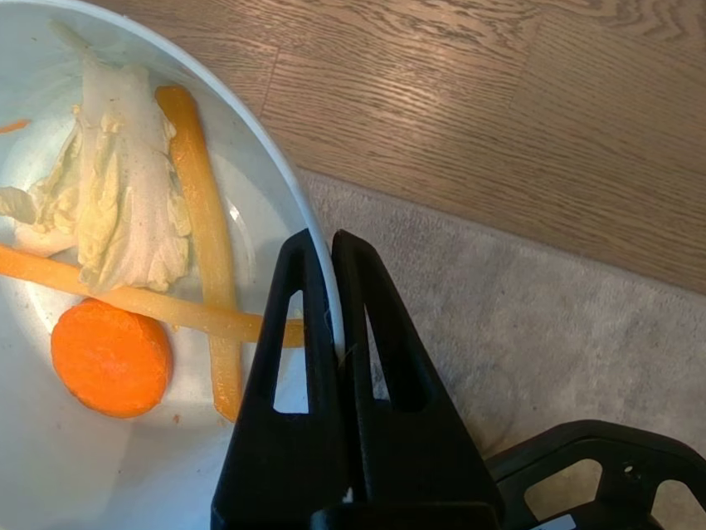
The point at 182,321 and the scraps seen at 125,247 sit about 2.4 centimetres from each other.
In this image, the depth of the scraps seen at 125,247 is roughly 12.6 centimetres.
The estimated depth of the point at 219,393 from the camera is 13.9 centimetres.
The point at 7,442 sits 12.9 centimetres from the camera.
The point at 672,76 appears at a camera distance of 72.0 centimetres.
